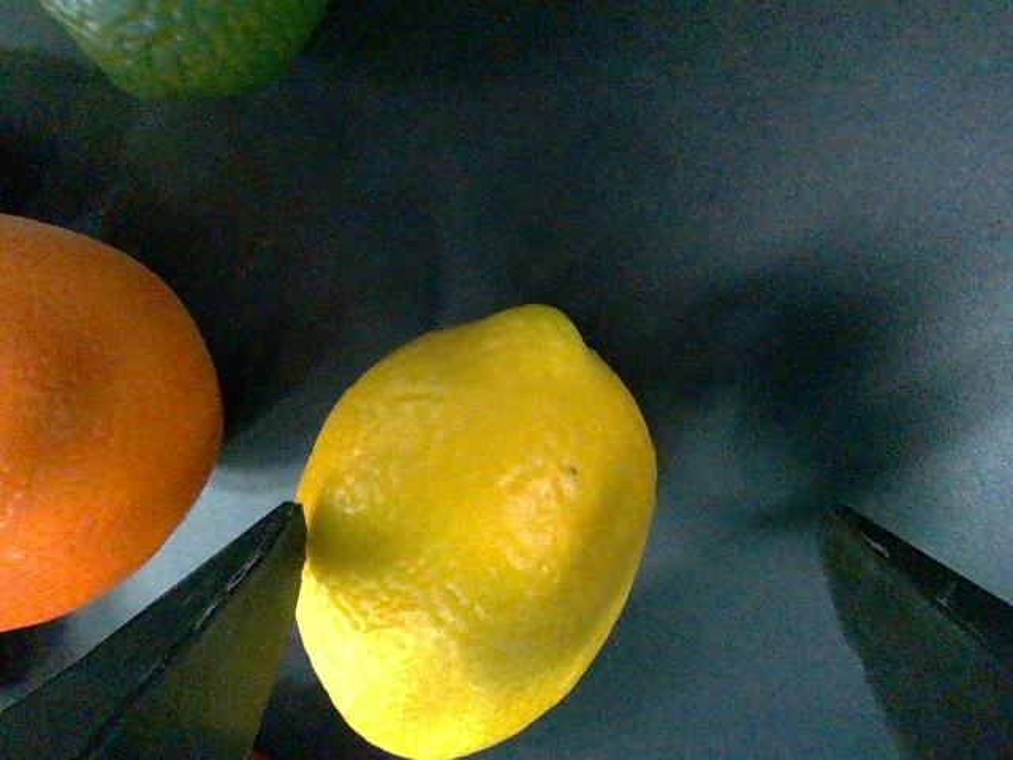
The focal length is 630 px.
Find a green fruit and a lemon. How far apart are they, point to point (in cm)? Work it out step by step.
Green fruit: pixel (176, 38), depth ~ 10.9 cm
Lemon: pixel (474, 531), depth ~ 9.3 cm
Gap across the image ~ 9.8 cm
Depth gap = 10.9 - 9.3 = 1.6 cm
Total distance = sqrt(gap across the image**2 + depth gap**2) = sqrt(9.8**2 + 1.6**2) = 9.9 cm
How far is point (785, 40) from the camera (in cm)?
12.1
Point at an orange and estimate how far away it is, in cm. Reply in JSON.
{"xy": [81, 429], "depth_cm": 12.0}
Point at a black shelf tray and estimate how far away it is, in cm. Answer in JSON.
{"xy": [758, 239], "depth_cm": 12.9}
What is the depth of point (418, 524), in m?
0.09
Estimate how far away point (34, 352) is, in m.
0.12
